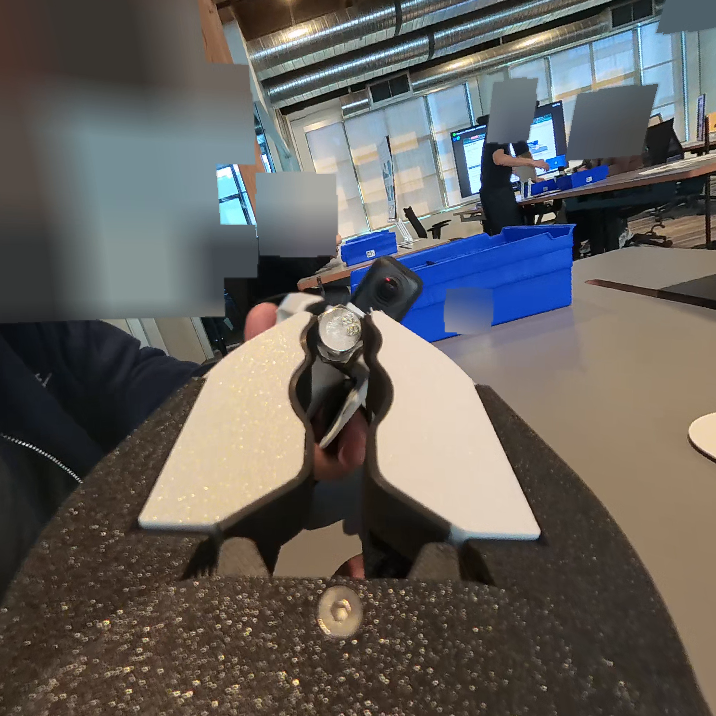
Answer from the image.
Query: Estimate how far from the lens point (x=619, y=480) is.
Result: 23.0 centimeters
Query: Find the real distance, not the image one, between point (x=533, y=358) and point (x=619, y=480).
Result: 19.0 centimeters
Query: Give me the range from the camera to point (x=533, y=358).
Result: 40.5 centimeters
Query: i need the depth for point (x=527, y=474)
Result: 7.7 centimeters
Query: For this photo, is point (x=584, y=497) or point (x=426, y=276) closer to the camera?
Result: point (x=584, y=497)
